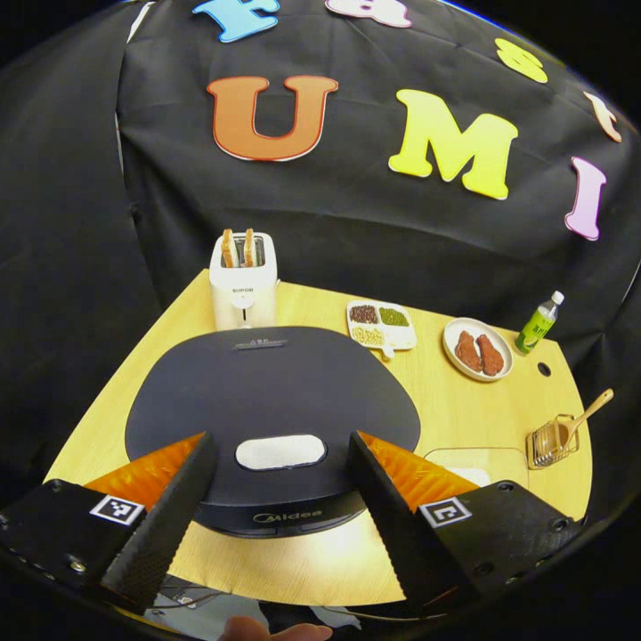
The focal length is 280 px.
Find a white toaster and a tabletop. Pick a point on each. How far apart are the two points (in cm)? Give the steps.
White toaster: pixel (243, 290), depth ≈ 44.1 cm
Tabletop: pixel (481, 410), depth ≈ 41.5 cm
Gap in the image plane ≈ 48.6 cm
Depth gap = 44.1 - 41.5 = 2.6 cm
Distance = √(gap in the image plane² + depth gap²) = √(48.6² + 2.6²) = 48.7 cm
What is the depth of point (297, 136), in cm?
53.4
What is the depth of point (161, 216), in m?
0.703
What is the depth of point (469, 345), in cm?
52.6
